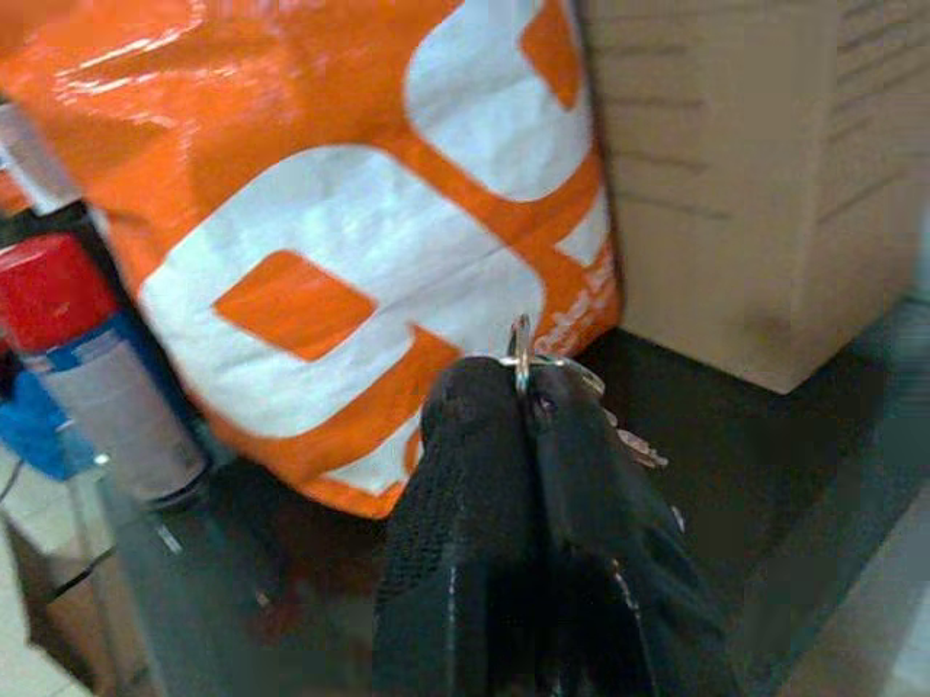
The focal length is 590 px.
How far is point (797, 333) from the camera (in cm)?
37.2
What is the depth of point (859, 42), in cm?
28.4
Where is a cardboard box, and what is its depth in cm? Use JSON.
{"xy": [766, 124], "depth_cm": 31.5}
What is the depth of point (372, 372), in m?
0.33
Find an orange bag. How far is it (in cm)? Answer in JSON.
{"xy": [337, 188], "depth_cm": 28.8}
